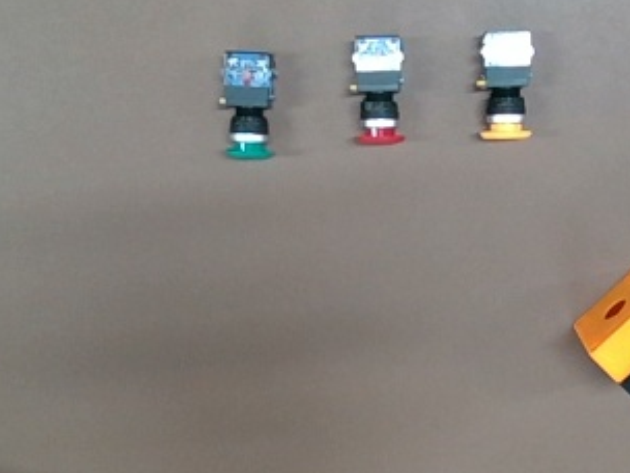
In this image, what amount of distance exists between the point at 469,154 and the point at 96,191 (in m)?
0.302

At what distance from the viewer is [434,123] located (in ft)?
2.067

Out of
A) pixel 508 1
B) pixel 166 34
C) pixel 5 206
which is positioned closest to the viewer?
pixel 508 1

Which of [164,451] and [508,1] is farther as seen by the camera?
[164,451]

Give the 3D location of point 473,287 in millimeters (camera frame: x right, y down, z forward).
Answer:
(131, 42, 654)

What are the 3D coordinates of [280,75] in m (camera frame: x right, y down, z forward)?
(-0.024, -0.122, 0.638)

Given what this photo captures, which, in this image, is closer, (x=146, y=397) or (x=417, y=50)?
(x=417, y=50)

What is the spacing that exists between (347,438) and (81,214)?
11.51 inches

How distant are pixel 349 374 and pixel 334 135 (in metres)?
0.201

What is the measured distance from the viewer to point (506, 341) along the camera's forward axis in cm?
65.9

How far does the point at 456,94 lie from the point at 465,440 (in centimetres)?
29.5

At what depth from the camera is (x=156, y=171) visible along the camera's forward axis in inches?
26.29

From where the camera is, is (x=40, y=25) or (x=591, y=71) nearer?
(x=591, y=71)

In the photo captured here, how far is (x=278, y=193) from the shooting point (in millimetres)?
658

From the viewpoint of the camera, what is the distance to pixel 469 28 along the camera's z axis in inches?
24.07

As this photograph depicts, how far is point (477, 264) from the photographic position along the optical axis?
0.649 m

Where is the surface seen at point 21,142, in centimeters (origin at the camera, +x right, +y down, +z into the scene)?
(-23.2, -7.3, 67.6)

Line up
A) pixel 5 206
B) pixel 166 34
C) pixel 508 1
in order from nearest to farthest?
pixel 508 1
pixel 166 34
pixel 5 206

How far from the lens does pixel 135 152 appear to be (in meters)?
0.667

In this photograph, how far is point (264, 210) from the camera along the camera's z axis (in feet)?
2.175

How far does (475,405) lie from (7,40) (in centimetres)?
47.6

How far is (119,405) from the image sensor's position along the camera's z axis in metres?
0.717

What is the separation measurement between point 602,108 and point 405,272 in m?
0.200
